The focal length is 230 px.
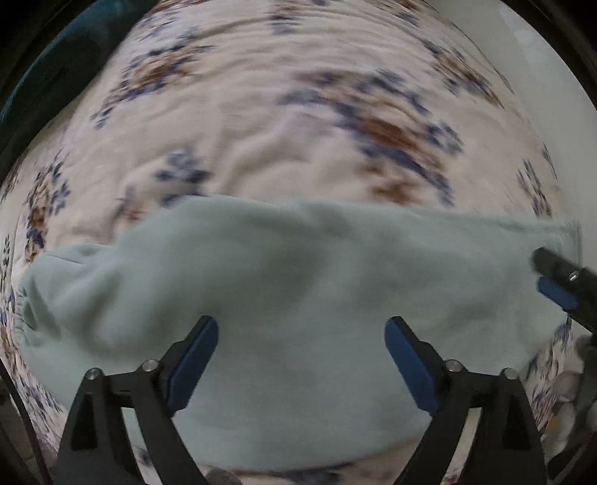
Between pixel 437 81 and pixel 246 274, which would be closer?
pixel 246 274

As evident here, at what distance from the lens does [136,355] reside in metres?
0.144

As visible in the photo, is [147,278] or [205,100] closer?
[147,278]

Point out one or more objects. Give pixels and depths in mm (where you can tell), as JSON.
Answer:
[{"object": "pale wall", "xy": [552, 97]}, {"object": "floral bedspread", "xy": [284, 123], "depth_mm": 213}]

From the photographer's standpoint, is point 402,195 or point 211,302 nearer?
point 211,302

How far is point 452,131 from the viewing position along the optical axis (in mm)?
227

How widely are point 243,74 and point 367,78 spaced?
0.535ft

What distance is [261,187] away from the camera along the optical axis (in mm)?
205

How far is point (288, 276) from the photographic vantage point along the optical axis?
0.161 m

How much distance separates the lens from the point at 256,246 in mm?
156

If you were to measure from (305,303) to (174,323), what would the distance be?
10.0cm

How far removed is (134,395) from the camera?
0.049 meters

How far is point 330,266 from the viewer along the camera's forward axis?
0.167 m

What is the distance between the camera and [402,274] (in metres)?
0.167

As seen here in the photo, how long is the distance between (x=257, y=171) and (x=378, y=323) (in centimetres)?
17.3

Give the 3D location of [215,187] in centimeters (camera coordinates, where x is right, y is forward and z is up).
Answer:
(-8.2, 20.3, 6.5)

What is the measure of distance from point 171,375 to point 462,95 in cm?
48.1

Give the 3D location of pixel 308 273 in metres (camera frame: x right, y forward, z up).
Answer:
(0.006, 0.164, -0.013)
